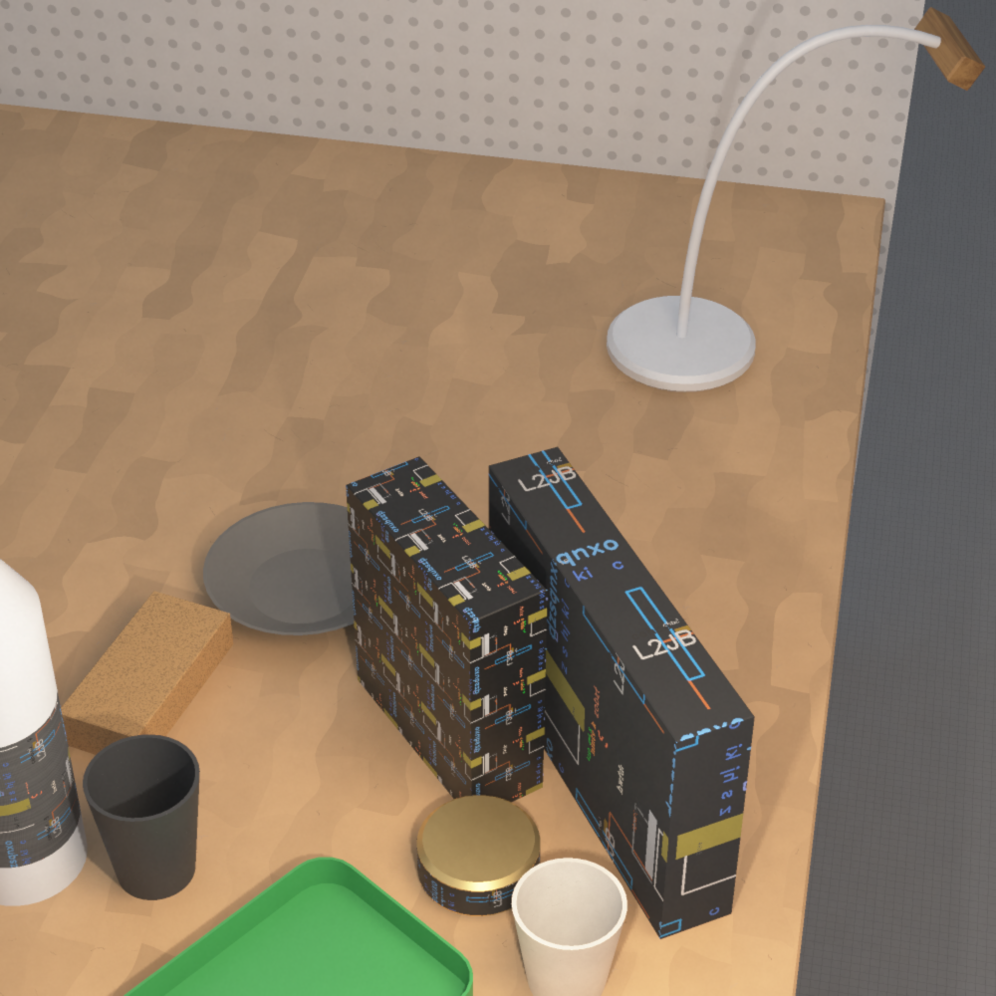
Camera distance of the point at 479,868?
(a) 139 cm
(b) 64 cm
a
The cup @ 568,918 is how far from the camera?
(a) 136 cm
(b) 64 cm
a
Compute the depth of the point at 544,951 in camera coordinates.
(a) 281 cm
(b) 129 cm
b
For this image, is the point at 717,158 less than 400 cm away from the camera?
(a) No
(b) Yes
b
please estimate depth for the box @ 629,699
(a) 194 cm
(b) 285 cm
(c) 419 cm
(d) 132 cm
d
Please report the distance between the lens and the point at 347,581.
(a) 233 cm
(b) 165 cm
b
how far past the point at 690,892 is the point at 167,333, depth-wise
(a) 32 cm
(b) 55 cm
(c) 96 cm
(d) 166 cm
b
